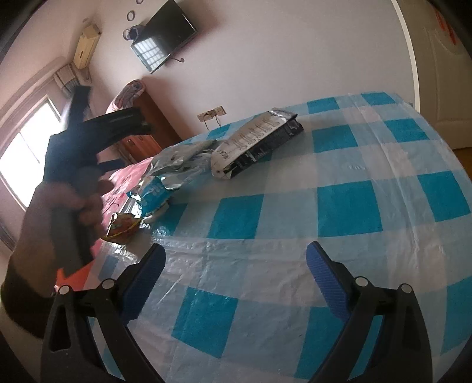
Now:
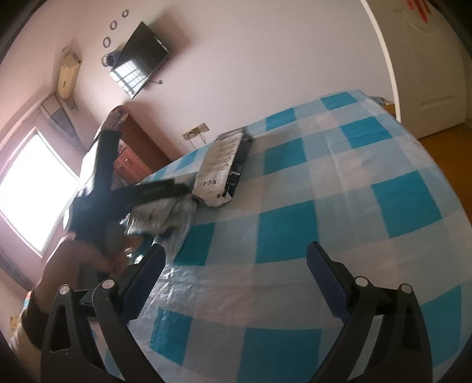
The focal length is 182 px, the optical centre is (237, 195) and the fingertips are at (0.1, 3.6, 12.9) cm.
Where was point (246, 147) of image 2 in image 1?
[290, 125]
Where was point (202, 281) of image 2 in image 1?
[252, 256]
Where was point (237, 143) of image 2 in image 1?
[282, 120]
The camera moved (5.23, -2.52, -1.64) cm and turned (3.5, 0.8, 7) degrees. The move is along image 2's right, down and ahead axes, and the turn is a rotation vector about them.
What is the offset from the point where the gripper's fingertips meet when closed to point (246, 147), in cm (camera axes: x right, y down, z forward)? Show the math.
Same point in image 1: (290, 125)
Lens distortion: too large to triangulate
Depth ~ 26.9 cm
Right of the camera ~ 1.3 cm
Down from the camera ~ -7.3 cm
Offset = (right, down, depth) - fingertips = (1.3, -7.3, 26.9) - (0.1, 3.6, 12.9) = (1.2, -10.9, 14.0) cm
Between the fingers? no
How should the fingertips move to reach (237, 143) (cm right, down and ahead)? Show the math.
Same point in image 1: (282, 120)
Lens distortion: too large to triangulate
Depth ~ 25.6 cm
Right of the camera ~ 0.0 cm
Down from the camera ~ -7.5 cm
Offset = (right, down, depth) - fingertips = (0.0, -7.5, 25.6) - (0.1, 3.6, 12.9) = (-0.1, -11.1, 12.7) cm
Between the fingers? no
